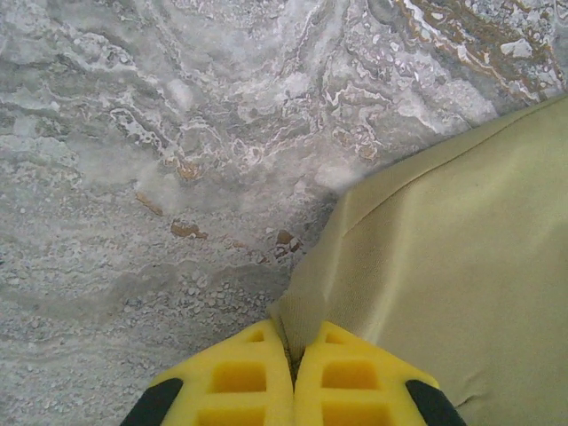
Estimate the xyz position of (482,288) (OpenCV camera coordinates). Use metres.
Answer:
(0.081, 0.031, 0.144)

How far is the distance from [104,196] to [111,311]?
1.44 inches

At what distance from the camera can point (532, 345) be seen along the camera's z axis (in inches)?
5.96

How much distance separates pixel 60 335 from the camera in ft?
0.35

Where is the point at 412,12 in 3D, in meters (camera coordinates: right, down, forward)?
(0.049, -0.079, 0.136)

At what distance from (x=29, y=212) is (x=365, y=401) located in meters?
0.11

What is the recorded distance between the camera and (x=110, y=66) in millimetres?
109

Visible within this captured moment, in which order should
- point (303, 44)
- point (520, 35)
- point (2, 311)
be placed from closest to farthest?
point (2, 311) < point (303, 44) < point (520, 35)

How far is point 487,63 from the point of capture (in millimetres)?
145

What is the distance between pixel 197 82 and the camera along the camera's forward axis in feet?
0.38

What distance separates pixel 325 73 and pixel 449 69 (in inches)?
2.14

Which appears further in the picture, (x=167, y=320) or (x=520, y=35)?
(x=520, y=35)

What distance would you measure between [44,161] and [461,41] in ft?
0.53

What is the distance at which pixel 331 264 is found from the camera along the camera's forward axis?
12.0 cm

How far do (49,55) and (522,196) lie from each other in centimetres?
18.2

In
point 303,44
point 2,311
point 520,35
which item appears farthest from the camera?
point 520,35

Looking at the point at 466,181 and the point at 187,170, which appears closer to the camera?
the point at 187,170

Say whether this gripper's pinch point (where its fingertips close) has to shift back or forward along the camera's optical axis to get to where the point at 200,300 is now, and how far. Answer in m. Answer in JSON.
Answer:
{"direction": "forward", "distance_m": 0.024}

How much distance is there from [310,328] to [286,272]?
0.141 feet

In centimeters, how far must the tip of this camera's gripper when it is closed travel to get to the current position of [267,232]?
4.2

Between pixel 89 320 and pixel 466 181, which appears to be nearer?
pixel 89 320

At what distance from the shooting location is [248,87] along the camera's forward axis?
0.395ft

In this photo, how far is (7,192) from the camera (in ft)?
0.34

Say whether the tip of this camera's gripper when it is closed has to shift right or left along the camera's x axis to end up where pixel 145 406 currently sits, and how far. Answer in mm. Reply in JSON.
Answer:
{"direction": "left", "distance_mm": 24}

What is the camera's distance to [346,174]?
5.11 inches

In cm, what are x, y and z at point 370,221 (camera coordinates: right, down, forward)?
(3.0, 0.3, 12.9)

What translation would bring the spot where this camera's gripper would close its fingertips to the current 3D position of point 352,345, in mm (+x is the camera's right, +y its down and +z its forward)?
(13, -6, -17)
